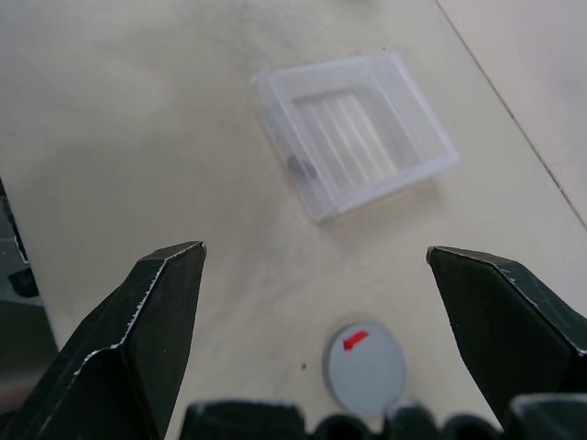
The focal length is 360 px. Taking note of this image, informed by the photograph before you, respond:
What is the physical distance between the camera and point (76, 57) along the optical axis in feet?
0.651

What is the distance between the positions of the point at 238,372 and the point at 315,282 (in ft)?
0.199

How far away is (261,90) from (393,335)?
16.9cm

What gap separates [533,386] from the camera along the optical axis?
0.211 feet

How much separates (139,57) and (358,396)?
0.731ft

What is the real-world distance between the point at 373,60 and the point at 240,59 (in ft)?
0.353

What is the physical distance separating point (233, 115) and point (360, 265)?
11.8 centimetres

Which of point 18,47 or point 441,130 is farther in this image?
point 441,130

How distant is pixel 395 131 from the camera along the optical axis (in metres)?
0.261

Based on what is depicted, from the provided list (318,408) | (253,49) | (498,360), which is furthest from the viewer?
(253,49)

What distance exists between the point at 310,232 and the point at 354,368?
7.6cm

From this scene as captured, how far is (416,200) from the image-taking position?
24.4 cm

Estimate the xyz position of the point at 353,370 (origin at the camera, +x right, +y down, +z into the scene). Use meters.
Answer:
(0.032, 0.076, 0.180)

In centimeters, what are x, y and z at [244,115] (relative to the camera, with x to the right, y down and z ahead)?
(-2.7, -6.3, 22.2)

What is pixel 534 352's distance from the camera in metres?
0.064

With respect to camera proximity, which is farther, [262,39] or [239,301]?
[262,39]

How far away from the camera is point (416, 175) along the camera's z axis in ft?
0.794

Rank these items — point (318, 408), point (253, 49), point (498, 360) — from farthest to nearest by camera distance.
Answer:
point (253, 49) > point (318, 408) > point (498, 360)

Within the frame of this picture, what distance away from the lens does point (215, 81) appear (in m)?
0.224

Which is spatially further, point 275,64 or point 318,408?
point 275,64

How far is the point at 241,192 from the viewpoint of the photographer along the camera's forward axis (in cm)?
20.3

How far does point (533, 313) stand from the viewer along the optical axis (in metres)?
0.064

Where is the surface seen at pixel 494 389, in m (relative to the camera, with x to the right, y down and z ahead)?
(0.043, 0.036, 0.075)
